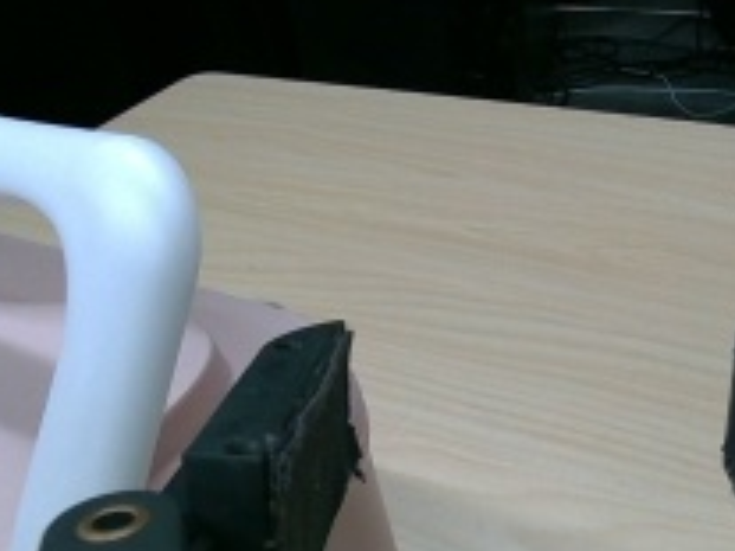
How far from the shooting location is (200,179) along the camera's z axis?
1.906ft

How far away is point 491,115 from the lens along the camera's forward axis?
0.582 meters

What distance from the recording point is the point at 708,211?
43.3 cm

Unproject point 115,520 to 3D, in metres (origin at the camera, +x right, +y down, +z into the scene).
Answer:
(-0.022, 0.022, 0.070)

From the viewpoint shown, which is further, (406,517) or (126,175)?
(406,517)

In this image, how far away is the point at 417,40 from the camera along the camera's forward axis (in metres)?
1.809

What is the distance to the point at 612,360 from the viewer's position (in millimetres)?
351

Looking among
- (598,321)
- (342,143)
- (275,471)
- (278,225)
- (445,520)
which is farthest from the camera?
(342,143)

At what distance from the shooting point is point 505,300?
15.86 inches

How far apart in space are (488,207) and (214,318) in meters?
0.313

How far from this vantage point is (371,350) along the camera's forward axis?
0.392 metres

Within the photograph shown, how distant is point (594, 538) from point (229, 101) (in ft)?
1.723

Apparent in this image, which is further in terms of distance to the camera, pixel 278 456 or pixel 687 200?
pixel 687 200

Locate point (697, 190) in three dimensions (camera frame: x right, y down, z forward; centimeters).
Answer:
(20.2, -5.3, 45.3)

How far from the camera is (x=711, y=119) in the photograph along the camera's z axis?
5.801 ft

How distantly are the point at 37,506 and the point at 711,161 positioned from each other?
46.3 centimetres

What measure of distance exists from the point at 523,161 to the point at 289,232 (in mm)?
162

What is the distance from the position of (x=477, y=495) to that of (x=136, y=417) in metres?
0.207

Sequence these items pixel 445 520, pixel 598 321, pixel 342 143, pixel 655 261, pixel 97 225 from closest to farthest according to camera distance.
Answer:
pixel 97 225
pixel 445 520
pixel 598 321
pixel 655 261
pixel 342 143

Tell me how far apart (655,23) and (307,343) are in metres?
2.315

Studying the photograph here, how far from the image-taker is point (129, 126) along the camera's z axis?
2.255ft

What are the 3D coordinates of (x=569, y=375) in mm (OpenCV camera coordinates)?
(95, 46, 350)

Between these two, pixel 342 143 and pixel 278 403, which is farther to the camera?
pixel 342 143
